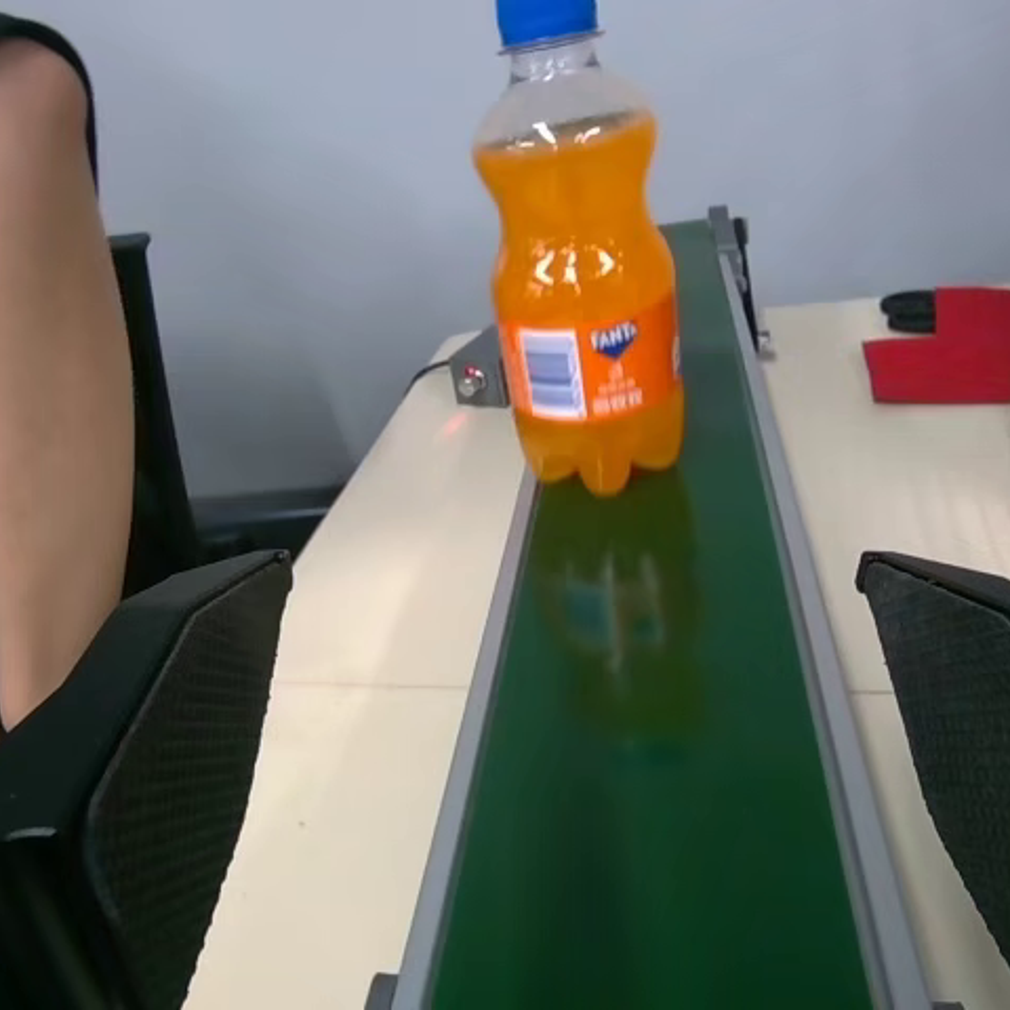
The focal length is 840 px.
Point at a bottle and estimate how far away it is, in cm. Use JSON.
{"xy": [586, 274], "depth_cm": 27.3}
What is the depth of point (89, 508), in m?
0.377
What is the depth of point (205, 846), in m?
0.074
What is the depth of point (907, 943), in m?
0.147
